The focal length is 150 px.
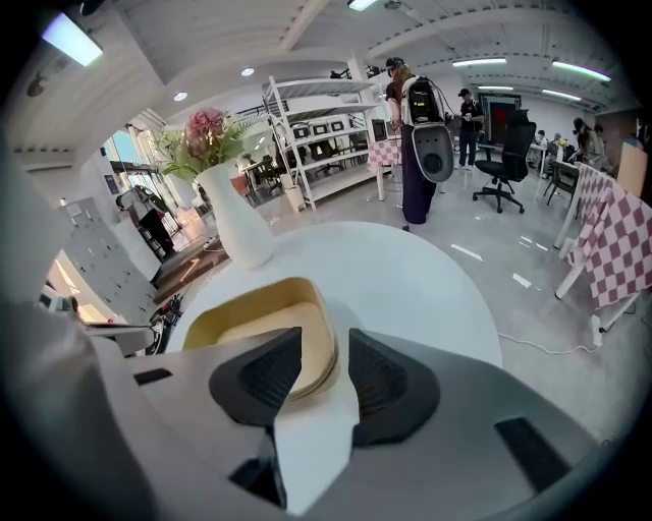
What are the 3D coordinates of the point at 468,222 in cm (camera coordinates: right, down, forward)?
(134.6, -35.7, 119.0)

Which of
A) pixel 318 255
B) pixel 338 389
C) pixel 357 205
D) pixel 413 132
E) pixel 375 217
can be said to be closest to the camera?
pixel 338 389

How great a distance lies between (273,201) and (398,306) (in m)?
2.677

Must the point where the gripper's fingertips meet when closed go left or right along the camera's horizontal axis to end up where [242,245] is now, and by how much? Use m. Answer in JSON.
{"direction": "left", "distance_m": 0.155}

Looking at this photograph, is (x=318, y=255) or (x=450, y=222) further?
(x=450, y=222)

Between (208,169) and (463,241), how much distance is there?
154.6 cm

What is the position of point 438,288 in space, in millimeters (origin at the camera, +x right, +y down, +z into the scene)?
(127, 35, 158)

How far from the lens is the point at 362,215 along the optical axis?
1.784m

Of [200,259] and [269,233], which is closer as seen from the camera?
[269,233]

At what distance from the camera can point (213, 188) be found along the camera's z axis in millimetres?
210

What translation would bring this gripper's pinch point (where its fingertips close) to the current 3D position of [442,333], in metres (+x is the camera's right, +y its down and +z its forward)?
(0.116, 0.020, 0.016)

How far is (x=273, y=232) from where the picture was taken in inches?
79.54

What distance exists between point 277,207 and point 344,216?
1292 mm

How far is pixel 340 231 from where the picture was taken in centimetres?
31.2

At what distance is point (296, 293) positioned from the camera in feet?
0.464

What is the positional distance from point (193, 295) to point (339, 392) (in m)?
2.070

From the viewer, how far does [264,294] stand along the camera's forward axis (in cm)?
13.9

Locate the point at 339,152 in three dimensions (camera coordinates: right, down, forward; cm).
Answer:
(19.5, -226.5, 288.0)

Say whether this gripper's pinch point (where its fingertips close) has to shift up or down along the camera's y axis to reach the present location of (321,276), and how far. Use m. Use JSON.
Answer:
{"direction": "up", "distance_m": 0.026}

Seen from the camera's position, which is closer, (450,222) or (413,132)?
(413,132)

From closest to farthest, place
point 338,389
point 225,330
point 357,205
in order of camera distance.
1. point 338,389
2. point 225,330
3. point 357,205

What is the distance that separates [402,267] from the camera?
0.200 m

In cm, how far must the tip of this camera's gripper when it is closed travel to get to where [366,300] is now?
8.9

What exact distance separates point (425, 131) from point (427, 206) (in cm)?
72.5

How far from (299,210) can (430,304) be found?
98.94 inches

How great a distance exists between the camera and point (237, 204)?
0.239 m

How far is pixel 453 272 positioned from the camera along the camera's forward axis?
16.4cm
